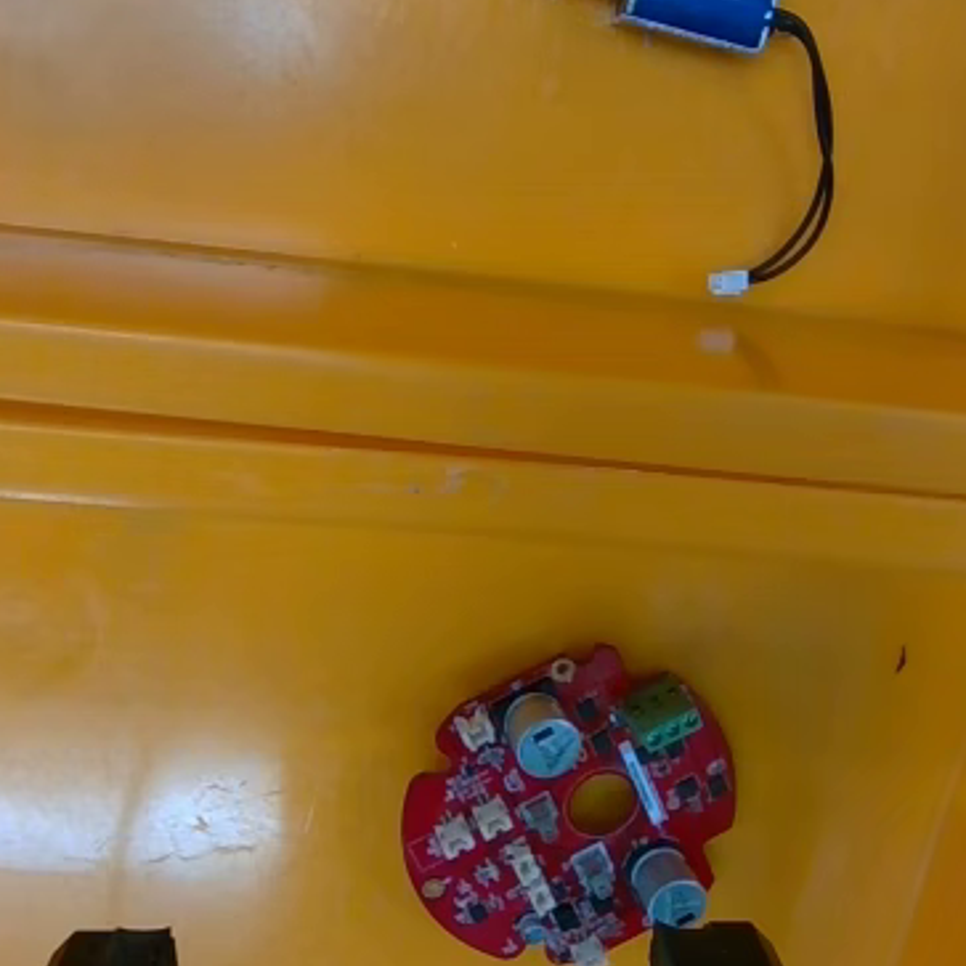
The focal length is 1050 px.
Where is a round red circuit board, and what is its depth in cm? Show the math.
Pixel: (545, 808)
Edge pixels: (431, 909), (704, 707)
Span in pixels = √((704 − 431)² + (909 − 707)²) = 340 px
Real span ≈ 9.0 cm
Depth = focal length × real span ÷ span in pixels = 1050 × 9.0 ÷ 340 = 27.8 cm
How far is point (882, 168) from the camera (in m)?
0.232
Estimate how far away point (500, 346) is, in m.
0.195
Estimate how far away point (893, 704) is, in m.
0.279
